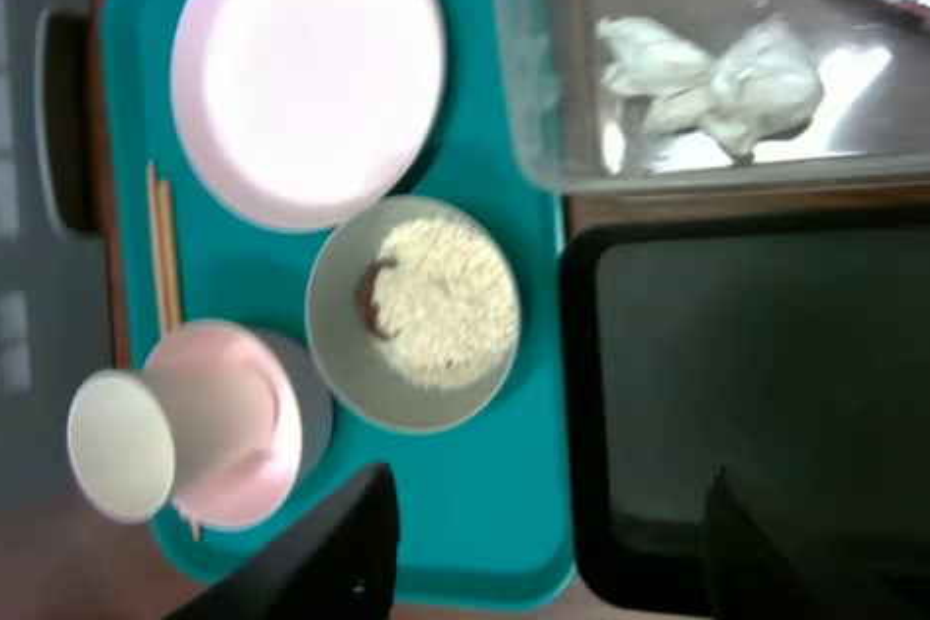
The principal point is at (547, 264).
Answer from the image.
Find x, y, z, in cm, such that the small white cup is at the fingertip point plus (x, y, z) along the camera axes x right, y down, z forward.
(-18.9, 4.6, 22.0)
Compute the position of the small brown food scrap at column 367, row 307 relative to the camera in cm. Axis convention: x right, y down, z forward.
(-9.9, 2.3, 35.0)
